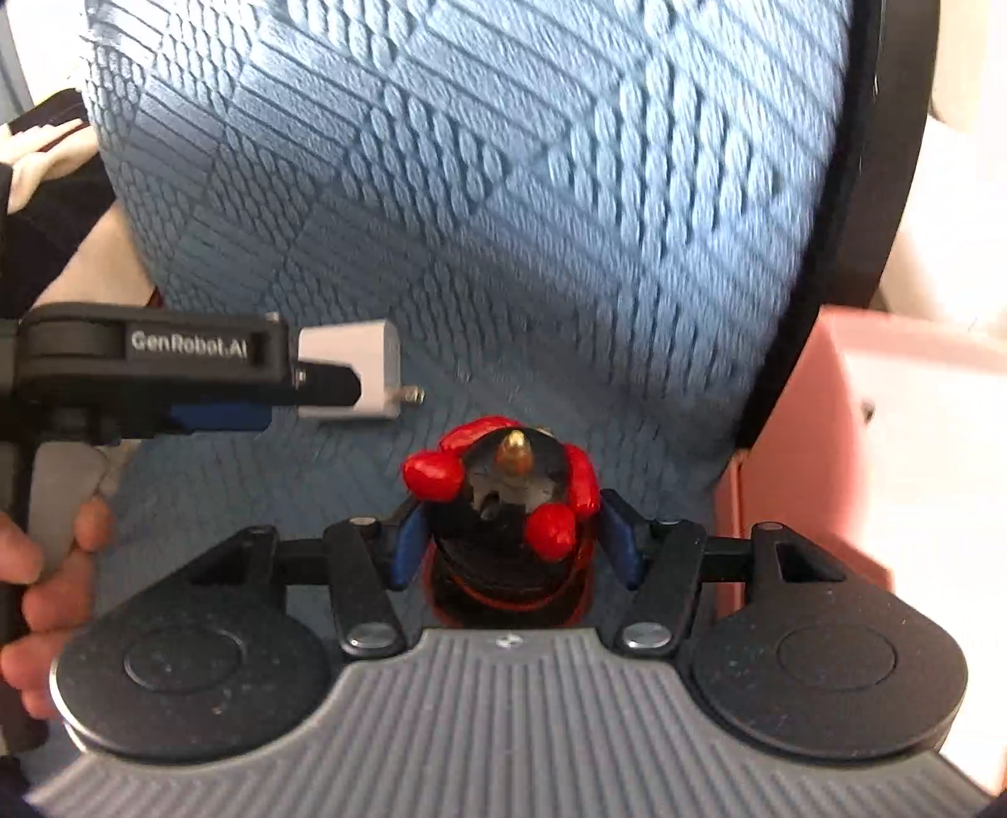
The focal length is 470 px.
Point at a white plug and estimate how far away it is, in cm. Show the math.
Position in the image: (369, 345)
Edges: (359, 322), (361, 417)
Apparent span = sqrt((361 - 359)**2 + (417 - 322)**2) = 95 px
True span ~ 5.0 cm
Depth = focal length * true span / apparent span = 470 * 5.0 / 95 = 24.7 cm
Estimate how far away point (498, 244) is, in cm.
18.0
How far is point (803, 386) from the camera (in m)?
0.128
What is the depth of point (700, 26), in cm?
9.2
